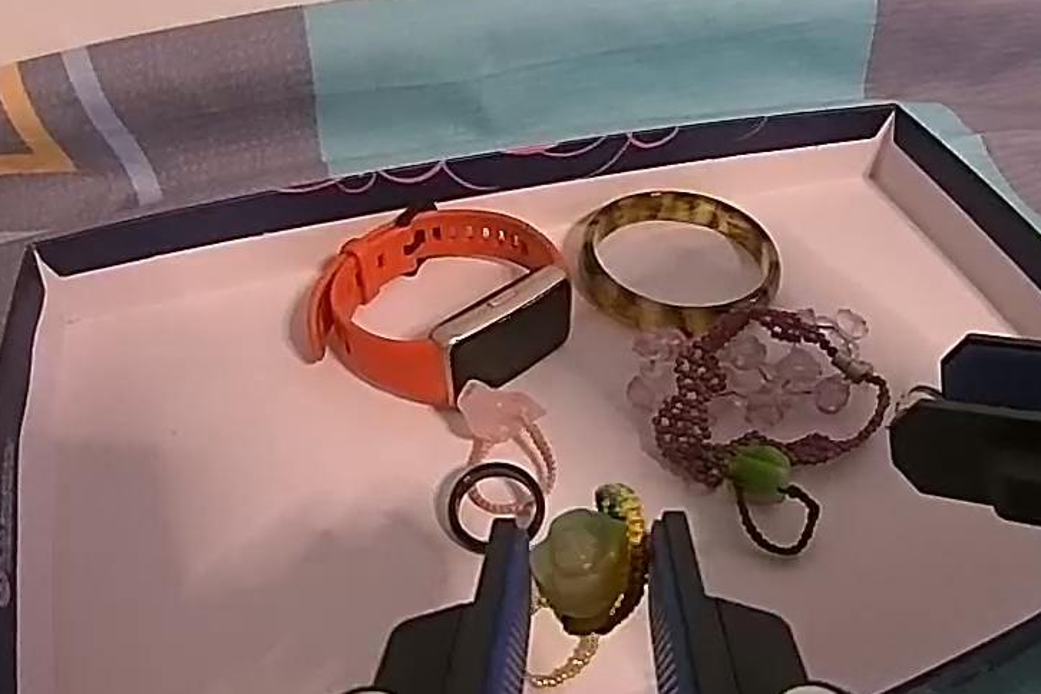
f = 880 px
Query: Not the length, the width: how wide is the orange watch? Reply in plain English.
Result: The true width of the orange watch is 70 mm.
